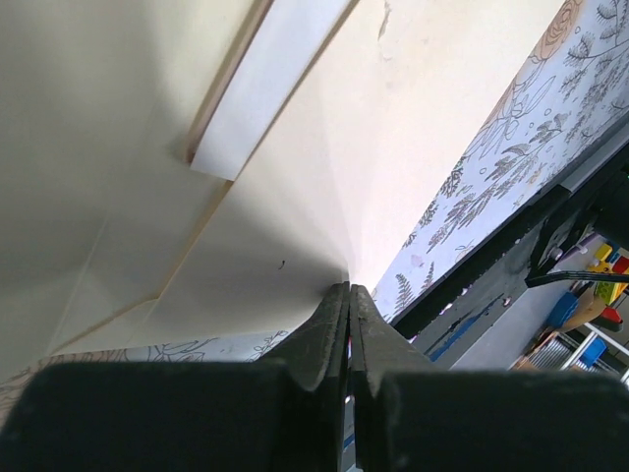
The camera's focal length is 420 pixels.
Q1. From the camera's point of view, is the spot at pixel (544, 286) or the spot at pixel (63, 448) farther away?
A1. The spot at pixel (544, 286) is further away.

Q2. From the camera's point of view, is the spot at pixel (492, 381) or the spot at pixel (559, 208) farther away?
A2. The spot at pixel (559, 208) is further away.

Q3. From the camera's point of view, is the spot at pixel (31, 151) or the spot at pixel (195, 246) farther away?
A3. The spot at pixel (195, 246) is further away.

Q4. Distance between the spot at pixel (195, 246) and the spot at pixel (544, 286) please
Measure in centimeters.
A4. The distance is about 48.1 cm.

